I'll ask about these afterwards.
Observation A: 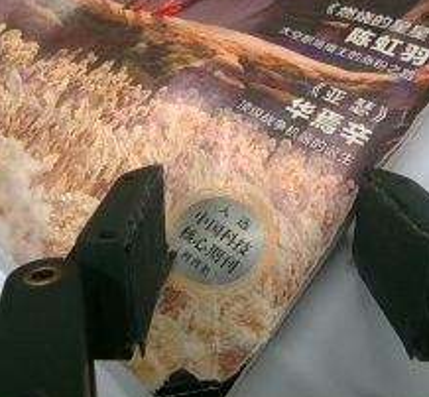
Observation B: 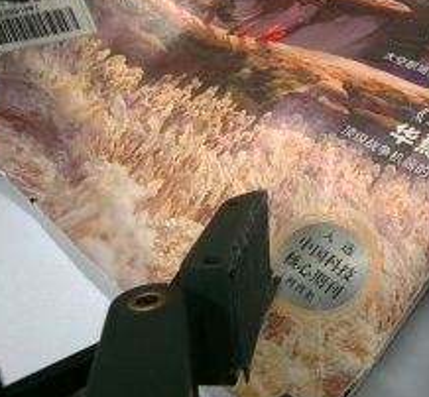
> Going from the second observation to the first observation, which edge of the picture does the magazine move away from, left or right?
right
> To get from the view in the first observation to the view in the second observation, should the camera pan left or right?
left
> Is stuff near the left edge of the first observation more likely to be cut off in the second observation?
no
